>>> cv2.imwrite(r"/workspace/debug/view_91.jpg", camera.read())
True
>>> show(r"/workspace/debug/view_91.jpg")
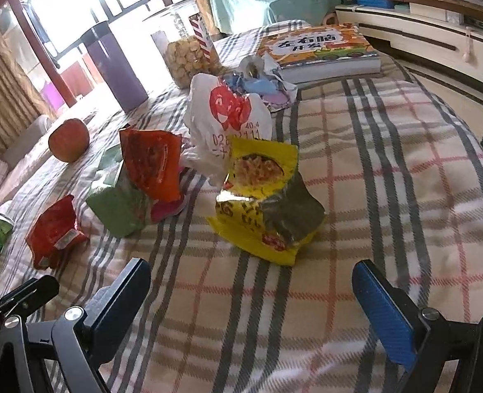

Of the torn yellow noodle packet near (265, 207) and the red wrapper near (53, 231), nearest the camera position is the torn yellow noodle packet.
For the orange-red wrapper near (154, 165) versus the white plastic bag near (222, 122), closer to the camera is the white plastic bag.
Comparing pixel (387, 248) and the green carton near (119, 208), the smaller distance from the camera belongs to pixel (387, 248).
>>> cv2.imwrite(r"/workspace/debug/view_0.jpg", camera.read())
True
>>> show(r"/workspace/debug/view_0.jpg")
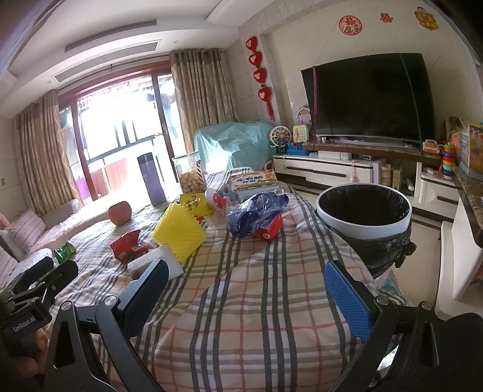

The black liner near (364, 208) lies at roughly 384 millimetres from the camera.
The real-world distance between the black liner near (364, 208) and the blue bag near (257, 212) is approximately 290 millimetres.
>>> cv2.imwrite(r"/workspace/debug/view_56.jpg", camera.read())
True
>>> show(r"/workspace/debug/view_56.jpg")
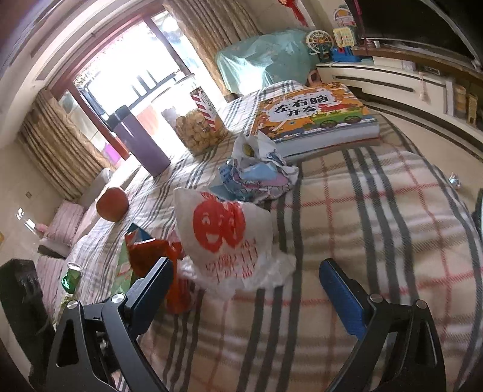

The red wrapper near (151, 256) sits 132 millimetres from the camera.
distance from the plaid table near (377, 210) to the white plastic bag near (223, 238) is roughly 107 millimetres
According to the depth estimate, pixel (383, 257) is 87 millimetres from the camera.
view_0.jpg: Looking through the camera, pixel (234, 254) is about 292 millimetres away.
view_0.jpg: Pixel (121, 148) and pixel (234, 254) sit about 4118 millimetres from each other.
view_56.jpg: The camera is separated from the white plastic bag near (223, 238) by 106 millimetres.
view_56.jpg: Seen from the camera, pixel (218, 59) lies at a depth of 1651 millimetres.
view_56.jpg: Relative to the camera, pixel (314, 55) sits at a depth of 1161 millimetres.
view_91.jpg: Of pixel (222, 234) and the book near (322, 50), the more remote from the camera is the book near (322, 50).
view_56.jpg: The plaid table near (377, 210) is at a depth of 108 millimetres.
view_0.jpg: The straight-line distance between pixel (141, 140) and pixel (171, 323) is 4185 millimetres.
